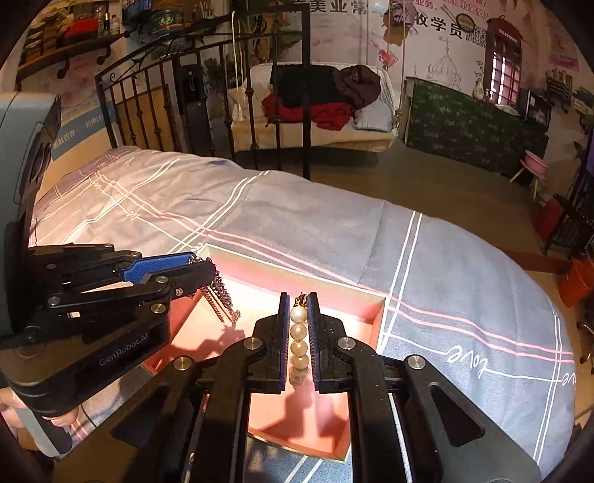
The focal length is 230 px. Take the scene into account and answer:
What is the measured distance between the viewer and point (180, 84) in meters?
1.093

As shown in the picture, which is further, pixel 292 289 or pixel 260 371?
pixel 292 289

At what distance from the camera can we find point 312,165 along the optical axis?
1.626 meters

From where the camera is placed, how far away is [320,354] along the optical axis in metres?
0.071

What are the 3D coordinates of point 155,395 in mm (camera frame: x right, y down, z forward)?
(-40, 44, 45)

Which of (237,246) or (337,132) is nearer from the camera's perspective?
(237,246)

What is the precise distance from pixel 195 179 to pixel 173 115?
2.553ft

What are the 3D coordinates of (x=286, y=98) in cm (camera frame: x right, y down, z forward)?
(-6.0, -94.9, 132.2)

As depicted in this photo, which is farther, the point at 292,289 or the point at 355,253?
the point at 355,253

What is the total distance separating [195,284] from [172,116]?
1158mm

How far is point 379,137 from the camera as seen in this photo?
1203 millimetres

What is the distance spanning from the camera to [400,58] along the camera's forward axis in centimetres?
165.2

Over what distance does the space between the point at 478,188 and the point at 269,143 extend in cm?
174.9

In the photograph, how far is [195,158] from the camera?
1.877ft

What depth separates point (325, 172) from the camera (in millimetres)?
1561

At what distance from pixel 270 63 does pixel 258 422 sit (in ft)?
6.839

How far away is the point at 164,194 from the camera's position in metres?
0.456

